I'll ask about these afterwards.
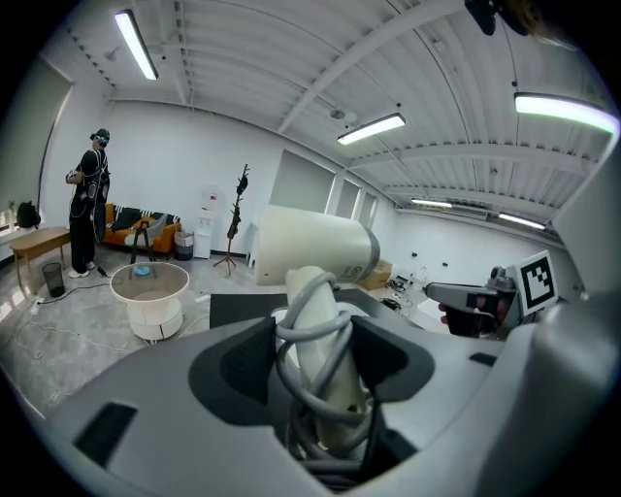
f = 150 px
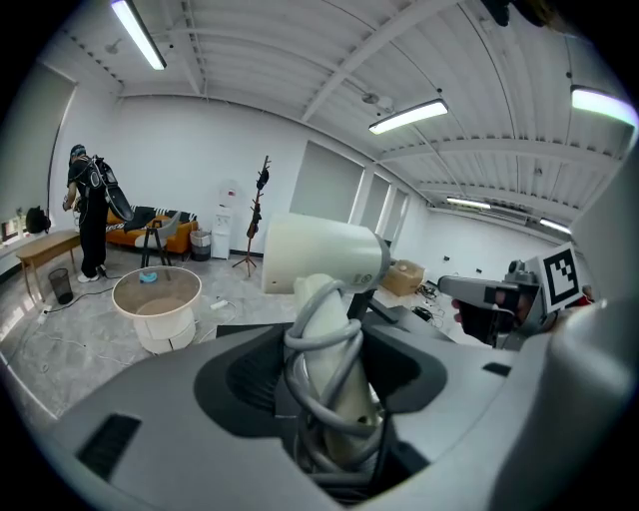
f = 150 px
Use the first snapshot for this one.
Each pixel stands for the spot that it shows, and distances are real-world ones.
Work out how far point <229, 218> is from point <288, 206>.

Approx. 1.26 meters.

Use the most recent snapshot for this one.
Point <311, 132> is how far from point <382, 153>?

Approx. 1.58 meters.

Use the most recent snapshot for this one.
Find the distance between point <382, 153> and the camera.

Approx. 2.80 meters.

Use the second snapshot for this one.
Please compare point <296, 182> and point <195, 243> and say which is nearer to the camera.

Point <195, 243>.

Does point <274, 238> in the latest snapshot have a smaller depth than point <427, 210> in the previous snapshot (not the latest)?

Yes.

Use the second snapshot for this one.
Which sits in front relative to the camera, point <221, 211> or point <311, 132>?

Point <221, 211>.

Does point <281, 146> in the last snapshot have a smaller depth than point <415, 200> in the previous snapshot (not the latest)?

Yes.

